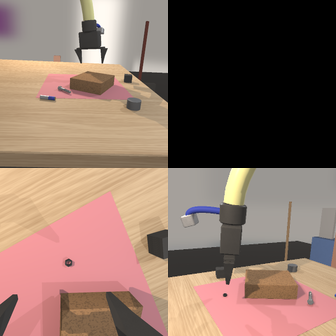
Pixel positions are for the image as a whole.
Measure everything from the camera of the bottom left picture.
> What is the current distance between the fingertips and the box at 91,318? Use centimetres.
about 7.3 centimeters
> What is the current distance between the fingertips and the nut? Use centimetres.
about 6.3 centimeters
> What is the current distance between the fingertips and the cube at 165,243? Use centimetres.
about 14.6 centimeters
